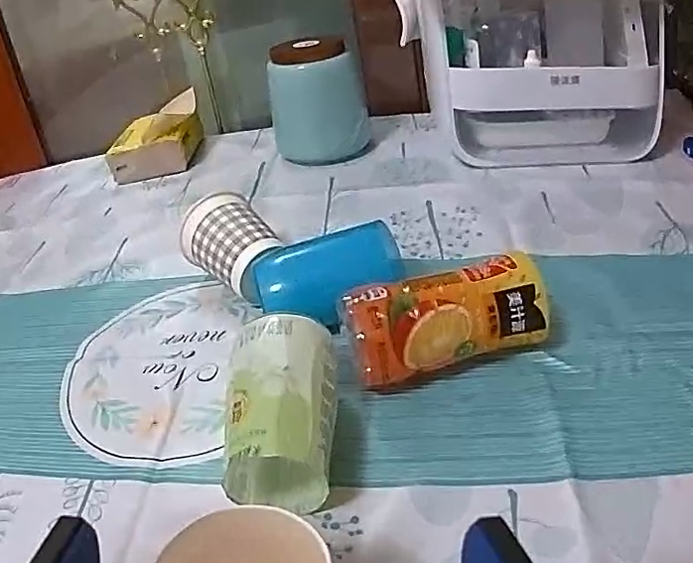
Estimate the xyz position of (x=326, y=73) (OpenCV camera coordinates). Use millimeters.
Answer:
(-18, -229, 642)

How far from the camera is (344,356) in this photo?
0.416m

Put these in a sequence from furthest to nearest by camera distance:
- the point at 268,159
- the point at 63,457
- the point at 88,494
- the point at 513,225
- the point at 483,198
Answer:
the point at 268,159 > the point at 483,198 > the point at 513,225 > the point at 63,457 > the point at 88,494

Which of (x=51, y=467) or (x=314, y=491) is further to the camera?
(x=51, y=467)

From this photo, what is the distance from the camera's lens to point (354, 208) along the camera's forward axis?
596mm

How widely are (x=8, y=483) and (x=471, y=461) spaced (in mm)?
301

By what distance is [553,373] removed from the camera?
1.239 feet

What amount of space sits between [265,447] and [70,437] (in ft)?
0.591

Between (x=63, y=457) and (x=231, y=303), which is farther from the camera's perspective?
(x=231, y=303)

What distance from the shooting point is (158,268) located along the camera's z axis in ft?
1.803

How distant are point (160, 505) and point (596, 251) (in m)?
0.394

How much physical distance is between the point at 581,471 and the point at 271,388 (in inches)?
7.07

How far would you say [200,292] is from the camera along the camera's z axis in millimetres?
506

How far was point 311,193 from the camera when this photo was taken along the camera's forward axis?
25.04 inches

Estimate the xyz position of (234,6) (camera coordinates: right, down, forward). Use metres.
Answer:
(-0.146, -0.392, 0.786)

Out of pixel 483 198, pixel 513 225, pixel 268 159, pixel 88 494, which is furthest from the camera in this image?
pixel 268 159

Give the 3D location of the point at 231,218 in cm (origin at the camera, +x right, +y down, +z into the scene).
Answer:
(-9.0, -5.1, 47.6)

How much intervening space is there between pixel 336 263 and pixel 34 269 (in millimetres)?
368

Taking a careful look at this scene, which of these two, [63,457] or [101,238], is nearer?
[63,457]

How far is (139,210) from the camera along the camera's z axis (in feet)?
2.187

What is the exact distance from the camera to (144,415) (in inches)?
15.31

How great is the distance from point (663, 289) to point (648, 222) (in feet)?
0.357

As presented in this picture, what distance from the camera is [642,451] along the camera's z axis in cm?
31.6
